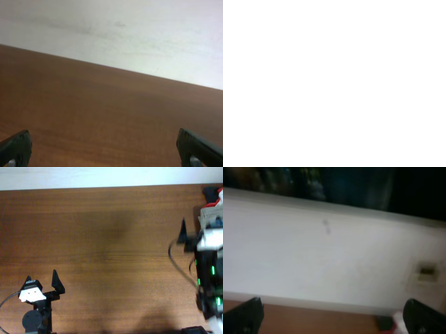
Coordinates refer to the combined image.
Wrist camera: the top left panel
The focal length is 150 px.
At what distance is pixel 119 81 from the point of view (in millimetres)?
539

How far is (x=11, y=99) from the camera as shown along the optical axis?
0.357 metres

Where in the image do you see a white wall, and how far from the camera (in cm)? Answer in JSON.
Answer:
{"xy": [142, 37], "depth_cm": 57.4}

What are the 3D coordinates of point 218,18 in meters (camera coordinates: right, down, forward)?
(0.360, -0.219, 0.519)

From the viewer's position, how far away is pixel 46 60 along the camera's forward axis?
1.926ft

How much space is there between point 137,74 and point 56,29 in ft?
1.225

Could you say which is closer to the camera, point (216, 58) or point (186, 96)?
point (186, 96)

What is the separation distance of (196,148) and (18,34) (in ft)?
2.408

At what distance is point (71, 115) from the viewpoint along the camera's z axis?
1.141 ft

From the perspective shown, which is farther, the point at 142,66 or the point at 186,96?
the point at 142,66

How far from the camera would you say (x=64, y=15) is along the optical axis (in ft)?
1.852

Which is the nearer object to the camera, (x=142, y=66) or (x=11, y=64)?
(x=11, y=64)

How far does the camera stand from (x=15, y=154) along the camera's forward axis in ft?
0.251

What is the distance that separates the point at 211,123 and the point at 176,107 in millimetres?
97

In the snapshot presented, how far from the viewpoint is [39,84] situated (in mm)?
433

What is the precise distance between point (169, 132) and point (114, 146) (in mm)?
149

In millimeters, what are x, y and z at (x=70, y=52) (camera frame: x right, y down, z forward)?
(-171, -132, 629)

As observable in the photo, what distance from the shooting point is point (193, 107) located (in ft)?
1.572
